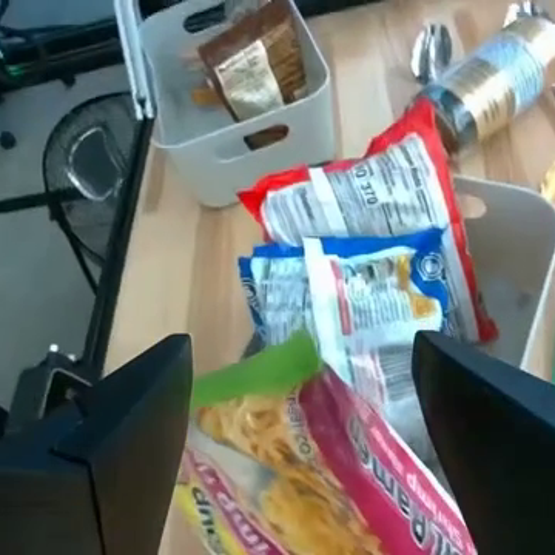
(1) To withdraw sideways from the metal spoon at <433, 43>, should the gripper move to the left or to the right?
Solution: left
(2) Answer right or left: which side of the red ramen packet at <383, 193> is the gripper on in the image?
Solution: left
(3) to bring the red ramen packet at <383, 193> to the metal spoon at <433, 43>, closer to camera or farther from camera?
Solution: farther
